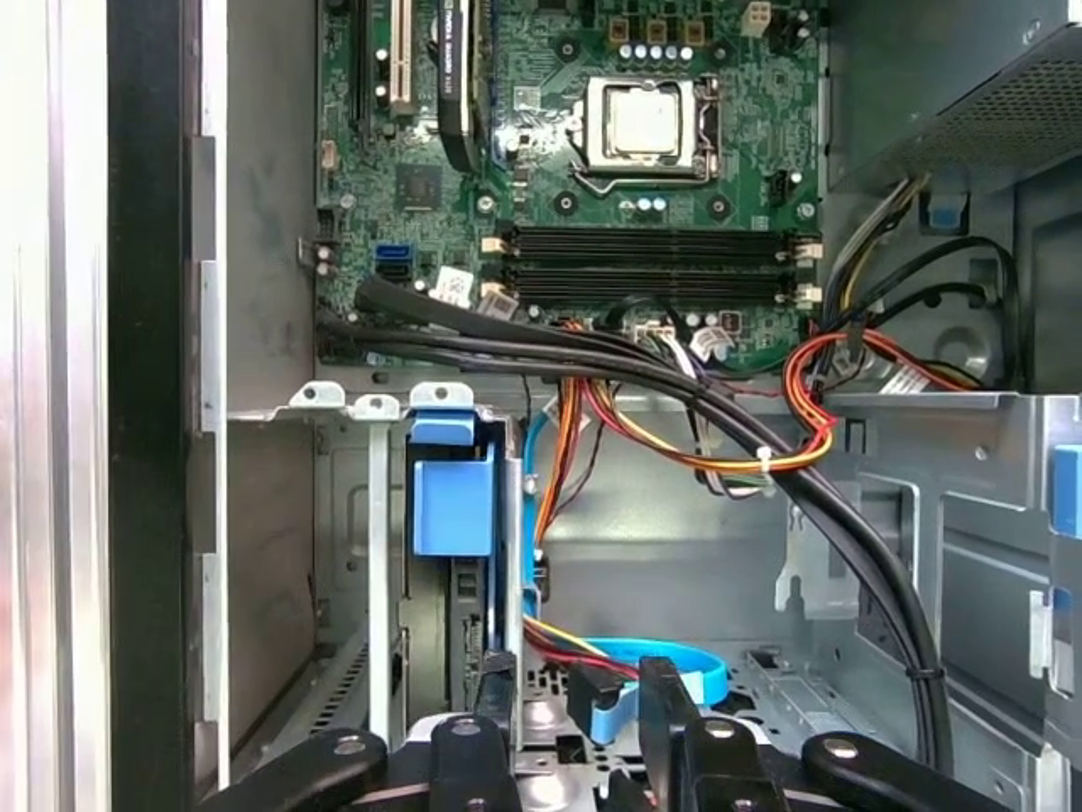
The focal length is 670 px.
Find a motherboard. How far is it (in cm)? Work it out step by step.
Pixel: (587, 161)
Opposite edges: (318, 184), (817, 184)
Span in the image = 817 - 318 = 499 px
Physical span ≈ 24.5 cm
Depth = focal length × physical span / span in the image = 670 × 24.5 / 499 = 32.9 cm
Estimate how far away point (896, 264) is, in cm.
33.8
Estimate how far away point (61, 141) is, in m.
0.334
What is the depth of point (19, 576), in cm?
33.8
